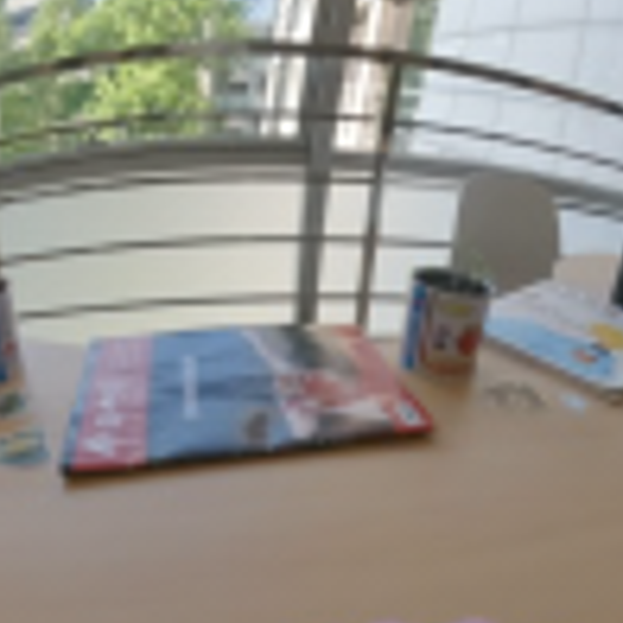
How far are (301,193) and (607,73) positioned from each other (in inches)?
52.19

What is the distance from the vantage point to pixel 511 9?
5.680ft

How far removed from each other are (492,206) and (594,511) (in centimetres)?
121.6

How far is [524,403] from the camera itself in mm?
466

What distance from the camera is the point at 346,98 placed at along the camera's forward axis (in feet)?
5.62

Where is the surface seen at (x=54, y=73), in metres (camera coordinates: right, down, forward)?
(-0.848, -0.808, 1.486)

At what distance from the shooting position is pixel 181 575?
0.913 feet

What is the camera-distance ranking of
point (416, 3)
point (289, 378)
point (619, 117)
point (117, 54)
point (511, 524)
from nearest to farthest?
point (511, 524), point (289, 378), point (117, 54), point (416, 3), point (619, 117)

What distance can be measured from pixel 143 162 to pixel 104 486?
1580mm

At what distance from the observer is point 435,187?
183.4cm

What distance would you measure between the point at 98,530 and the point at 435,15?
1895 millimetres

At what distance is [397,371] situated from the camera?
50.0 cm

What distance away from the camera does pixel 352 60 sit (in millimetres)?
1603

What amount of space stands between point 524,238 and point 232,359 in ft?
3.92

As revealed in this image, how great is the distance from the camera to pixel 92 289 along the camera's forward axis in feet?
5.98

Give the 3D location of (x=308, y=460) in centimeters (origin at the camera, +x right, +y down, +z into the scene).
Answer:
(-0.4, 10.2, 37.7)

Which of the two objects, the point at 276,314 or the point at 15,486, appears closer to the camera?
the point at 15,486

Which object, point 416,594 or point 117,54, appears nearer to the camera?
point 416,594

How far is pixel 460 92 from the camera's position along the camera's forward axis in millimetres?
1720

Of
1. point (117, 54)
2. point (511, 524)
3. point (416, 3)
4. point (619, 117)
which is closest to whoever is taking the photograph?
point (511, 524)

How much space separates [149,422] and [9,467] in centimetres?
11.7

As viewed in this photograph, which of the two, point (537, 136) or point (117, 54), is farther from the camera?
point (537, 136)

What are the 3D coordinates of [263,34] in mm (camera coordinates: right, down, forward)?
(-199, -908, 1633)
